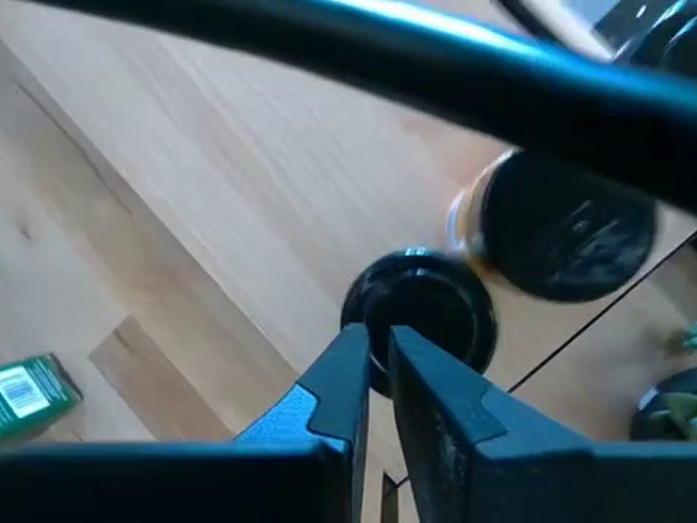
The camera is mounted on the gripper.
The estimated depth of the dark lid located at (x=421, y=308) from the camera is 0.126 m.
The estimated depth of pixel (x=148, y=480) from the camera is 0.034 m.
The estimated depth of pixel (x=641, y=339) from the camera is 0.265 m.
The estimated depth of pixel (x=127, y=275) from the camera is 0.301 m.
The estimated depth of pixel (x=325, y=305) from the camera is 0.239 m.
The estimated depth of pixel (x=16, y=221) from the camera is 0.309 m.
